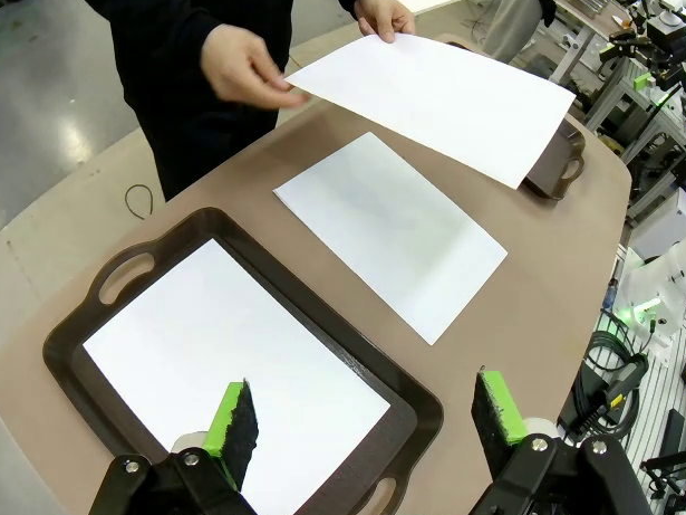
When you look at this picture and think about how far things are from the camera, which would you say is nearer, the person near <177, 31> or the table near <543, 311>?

The person

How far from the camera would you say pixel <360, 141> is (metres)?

Roughly 0.636 m

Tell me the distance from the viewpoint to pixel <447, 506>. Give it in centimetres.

Roughly 39.6 cm

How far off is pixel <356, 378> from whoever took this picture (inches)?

Roughly 17.6 in

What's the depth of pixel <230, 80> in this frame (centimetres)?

Roughly 39.7 cm

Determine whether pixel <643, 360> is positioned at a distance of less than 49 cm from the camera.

No

